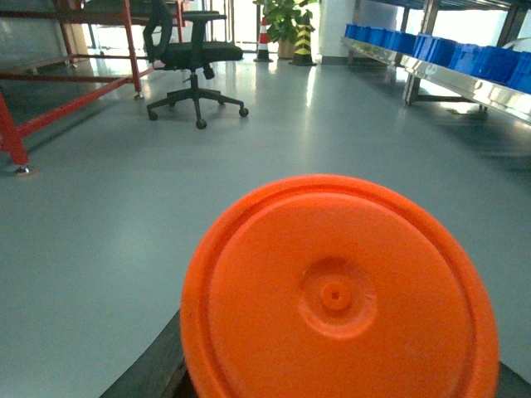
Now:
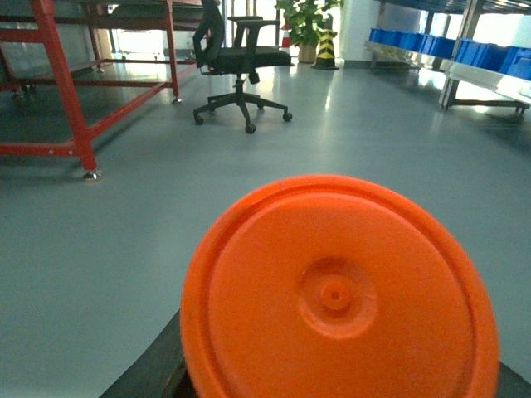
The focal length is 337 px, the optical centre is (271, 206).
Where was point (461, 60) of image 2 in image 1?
[418, 55]
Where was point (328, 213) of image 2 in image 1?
moved
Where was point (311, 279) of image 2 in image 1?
moved
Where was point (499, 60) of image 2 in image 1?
[450, 56]
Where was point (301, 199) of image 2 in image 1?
moved
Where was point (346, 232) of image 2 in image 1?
moved
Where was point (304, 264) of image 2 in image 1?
moved
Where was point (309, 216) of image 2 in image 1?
moved
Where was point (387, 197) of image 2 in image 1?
on the gripper
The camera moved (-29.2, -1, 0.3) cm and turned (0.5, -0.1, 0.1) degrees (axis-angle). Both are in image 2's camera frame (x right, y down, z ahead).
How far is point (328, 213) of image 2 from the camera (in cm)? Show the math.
Match in image 1: it moved, so can't triangulate
Estimated depth ≈ 6.6 cm
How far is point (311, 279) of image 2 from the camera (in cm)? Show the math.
Match in image 1: it moved, so can't triangulate
Estimated depth ≈ 6.6 cm
